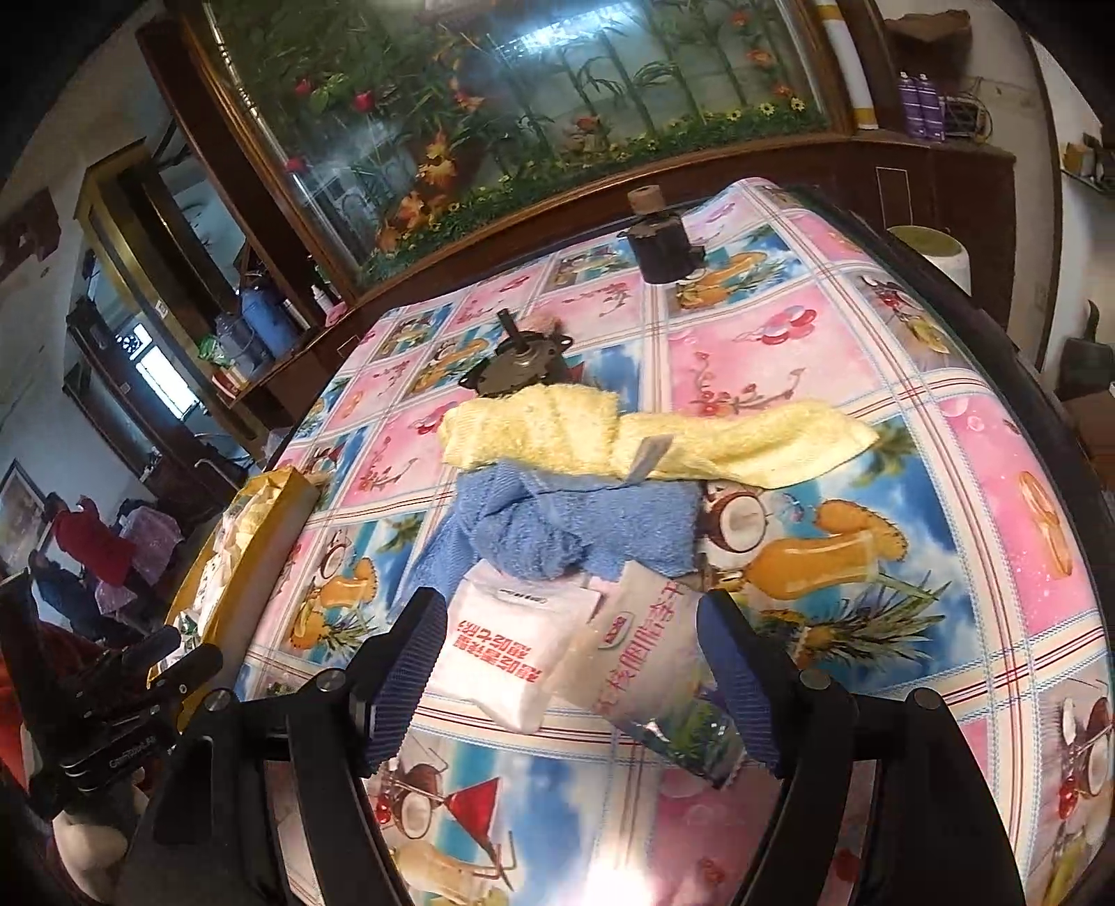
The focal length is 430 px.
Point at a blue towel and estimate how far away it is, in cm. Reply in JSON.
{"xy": [513, 517], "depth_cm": 19.5}
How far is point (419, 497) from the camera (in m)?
0.309
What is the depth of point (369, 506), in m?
0.338
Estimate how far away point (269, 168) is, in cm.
97.3
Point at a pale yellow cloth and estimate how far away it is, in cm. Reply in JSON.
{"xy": [571, 429], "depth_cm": 21.1}
